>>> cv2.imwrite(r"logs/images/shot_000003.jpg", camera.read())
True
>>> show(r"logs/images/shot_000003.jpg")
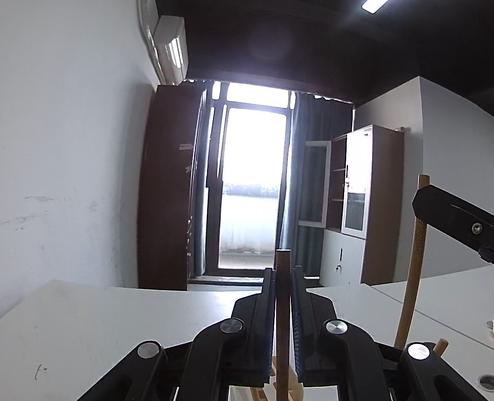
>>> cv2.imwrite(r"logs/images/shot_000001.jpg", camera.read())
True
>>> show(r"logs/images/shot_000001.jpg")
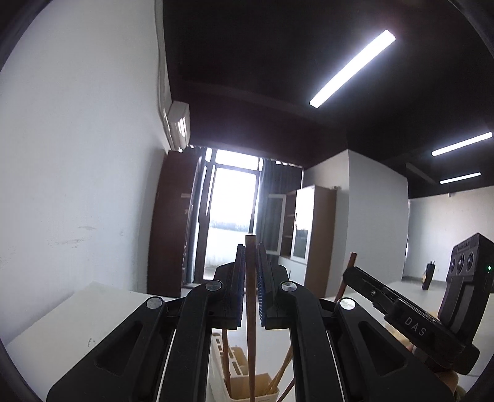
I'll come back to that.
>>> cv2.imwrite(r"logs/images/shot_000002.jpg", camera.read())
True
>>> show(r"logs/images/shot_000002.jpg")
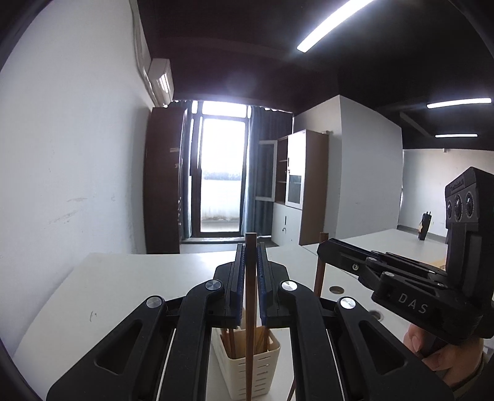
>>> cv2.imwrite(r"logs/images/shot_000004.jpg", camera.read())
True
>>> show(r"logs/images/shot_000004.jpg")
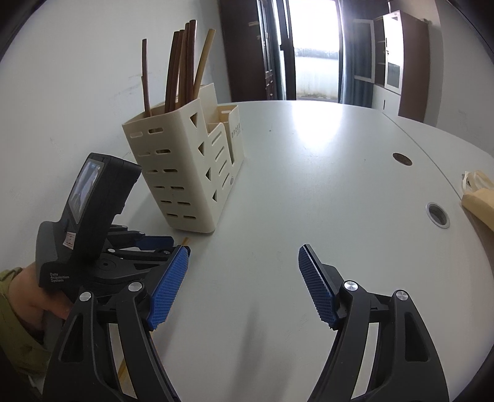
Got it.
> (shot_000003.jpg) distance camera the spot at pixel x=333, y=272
It's roughly 2.67 meters from the lens.
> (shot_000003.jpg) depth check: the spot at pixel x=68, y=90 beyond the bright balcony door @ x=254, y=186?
no
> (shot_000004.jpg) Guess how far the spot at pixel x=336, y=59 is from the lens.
It's about 2.14 meters away.
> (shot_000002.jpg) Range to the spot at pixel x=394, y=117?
Somewhere near 2.38 meters.
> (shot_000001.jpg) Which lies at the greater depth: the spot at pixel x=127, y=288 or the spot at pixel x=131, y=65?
It's the spot at pixel x=127, y=288.
